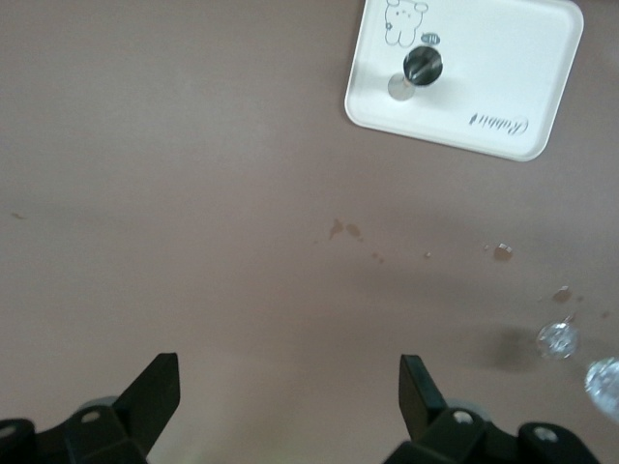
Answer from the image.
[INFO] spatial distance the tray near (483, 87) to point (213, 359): 61.0 centimeters.
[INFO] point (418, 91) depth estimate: 55.1 centimeters.
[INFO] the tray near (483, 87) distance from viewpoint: 54.8 centimeters.
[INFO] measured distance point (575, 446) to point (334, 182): 50.7 centimeters.
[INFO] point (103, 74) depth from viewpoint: 55.9 centimeters.
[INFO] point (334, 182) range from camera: 58.1 centimeters.
